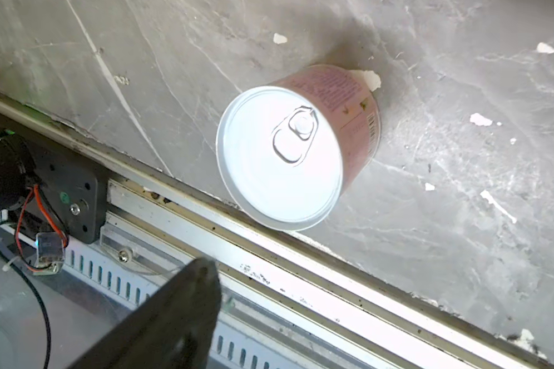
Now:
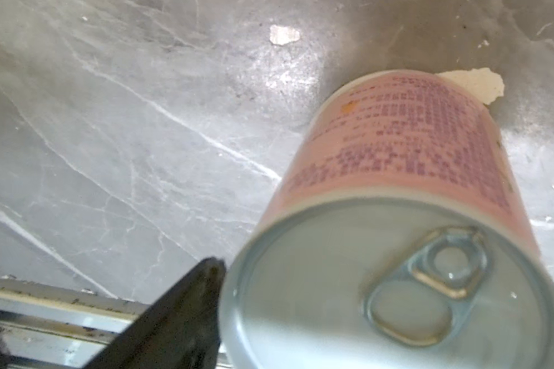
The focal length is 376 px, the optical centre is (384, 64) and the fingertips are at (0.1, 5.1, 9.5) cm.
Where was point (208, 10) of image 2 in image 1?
[248, 21]
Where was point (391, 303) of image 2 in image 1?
[282, 142]
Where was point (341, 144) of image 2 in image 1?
[284, 81]
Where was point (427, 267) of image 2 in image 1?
[296, 125]
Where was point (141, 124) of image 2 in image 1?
[207, 74]
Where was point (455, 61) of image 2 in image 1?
[357, 64]
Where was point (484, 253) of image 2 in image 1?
[315, 121]
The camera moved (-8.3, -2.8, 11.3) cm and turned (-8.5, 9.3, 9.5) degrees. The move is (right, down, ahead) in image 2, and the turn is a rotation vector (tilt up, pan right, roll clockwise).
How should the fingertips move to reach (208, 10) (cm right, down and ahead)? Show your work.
Same point in image 1: (248, 21)
Lens distortion: small
Without the rotation = (248, 21) rotated by (8.5, -9.3, -9.5) degrees = (159, -11)
Parallax in x = 159 - 208 = -49 px
Pixels from centre = 159 - 384 = -225 px
Depth = (focal length * move right - pixels from centre * move ahead) / parallax = (376 * (-8.3) - (-225) * 11.3) / (-49) = (-3120.8 - (-2542.5)) / (-49) = -578.3 / (-49) = 11.8 cm
Right of the camera = (x - centre x) * depth / focal length = (208 - 384) * 11.8 / 376 = -5.5 cm
Down from the camera = (y - centre y) * depth / focal length = (10 - 64) * 11.8 / 376 = -1.7 cm
From the fingertips = (right, down, depth) - fingertips = (-5.5, -1.7, 11.8) - (0.1, 5.1, 9.5) = (-5.6, -6.8, 2.3) cm
Would the fingertips close on that exact spot? no
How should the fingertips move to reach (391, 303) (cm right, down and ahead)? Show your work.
Same point in image 1: (282, 142)
Lens distortion: small
Without the rotation = (282, 142) rotated by (8.5, -9.3, -9.5) degrees = (227, 109)
Parallax in y = 109 - 303 = -194 px
Pixels from centre = 109 - 64 = 45 px
Depth = (focal length * move down - pixels from centre * move ahead) / parallax = (376 * (-2.8) - 45 * 11.3) / (-194) = (-1052.8 - 508.5) / (-194) = -1561.3 / (-194) = 8.0 cm
Right of the camera ≈ 0.1 cm
Down from the camera ≈ 4.8 cm
From the fingertips = (right, down, depth) - fingertips = (0.1, 4.8, 8.0) - (0.1, 5.1, 9.5) = (0.0, -0.3, -1.5) cm
Would the fingertips close on that exact spot? yes
